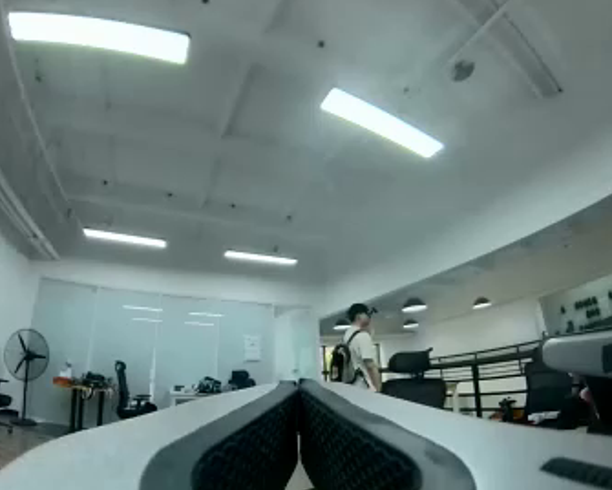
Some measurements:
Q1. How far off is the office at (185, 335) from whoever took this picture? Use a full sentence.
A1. The distance from the camera to the office at (185, 335) is 4.448 m.

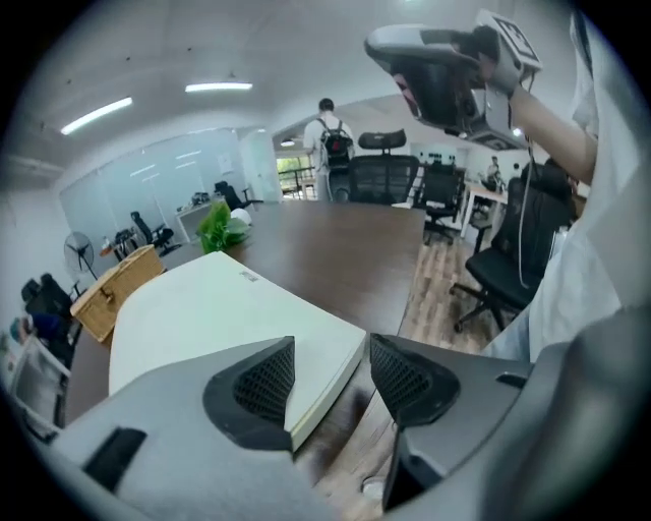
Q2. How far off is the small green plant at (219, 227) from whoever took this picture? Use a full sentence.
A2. The distance from the camera to the small green plant at (219, 227) is 0.395 m.

